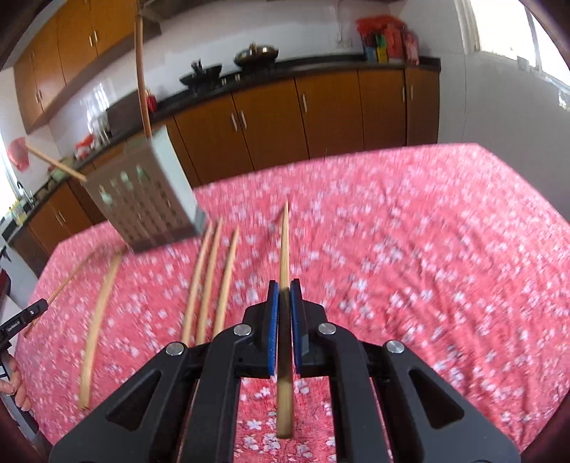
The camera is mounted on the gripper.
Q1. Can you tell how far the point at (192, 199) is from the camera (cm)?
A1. 28.6 cm

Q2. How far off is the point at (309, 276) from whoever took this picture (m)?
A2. 0.206 m

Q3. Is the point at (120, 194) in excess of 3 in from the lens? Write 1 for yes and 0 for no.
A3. 1

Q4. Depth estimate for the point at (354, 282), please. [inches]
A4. 7.5 in

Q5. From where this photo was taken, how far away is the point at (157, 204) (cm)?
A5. 24.3 cm

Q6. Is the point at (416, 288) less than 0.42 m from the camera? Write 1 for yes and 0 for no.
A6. 1

